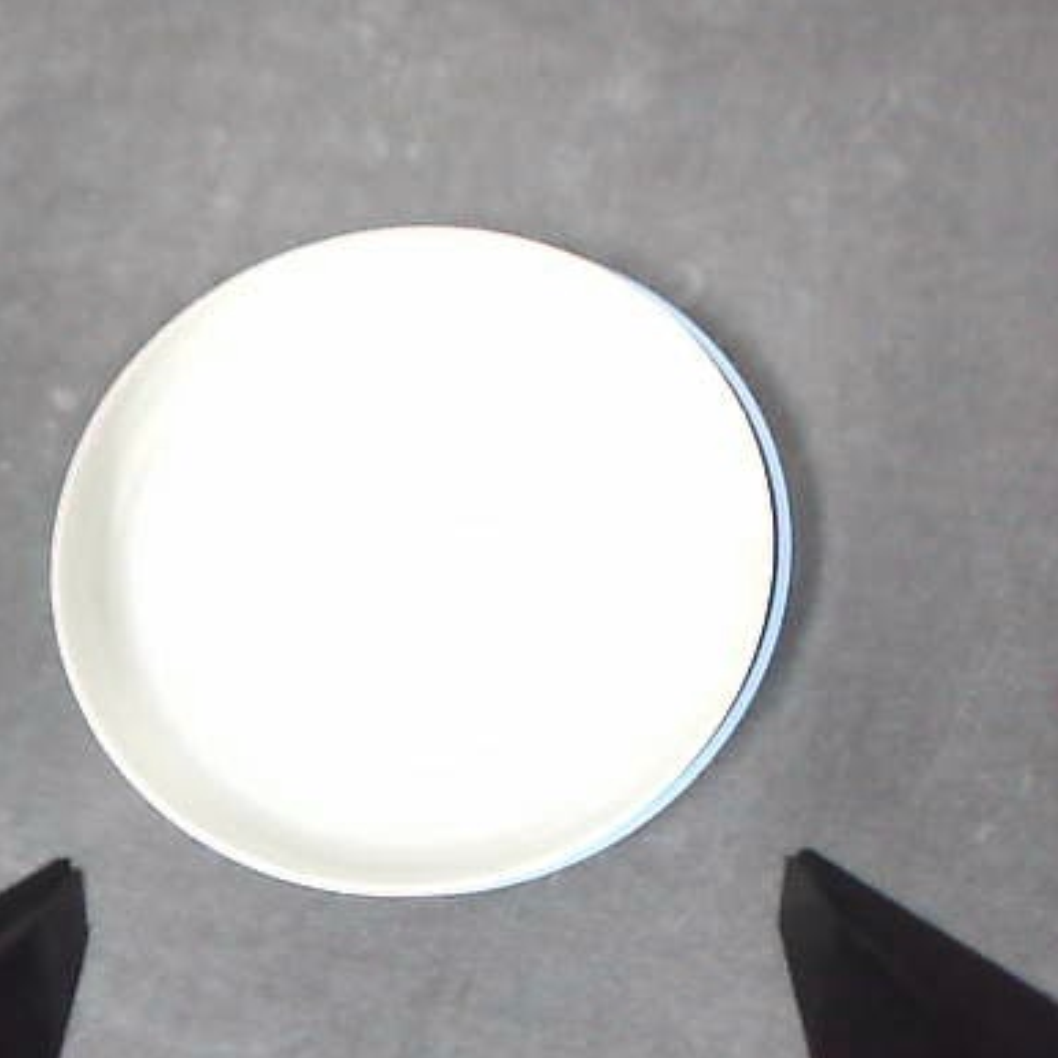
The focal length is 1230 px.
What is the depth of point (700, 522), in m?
0.36
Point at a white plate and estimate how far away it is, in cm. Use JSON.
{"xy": [412, 557], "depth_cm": 37.5}
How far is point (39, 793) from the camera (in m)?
0.38
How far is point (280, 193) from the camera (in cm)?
43.8
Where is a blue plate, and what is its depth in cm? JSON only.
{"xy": [779, 563], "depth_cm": 33.7}
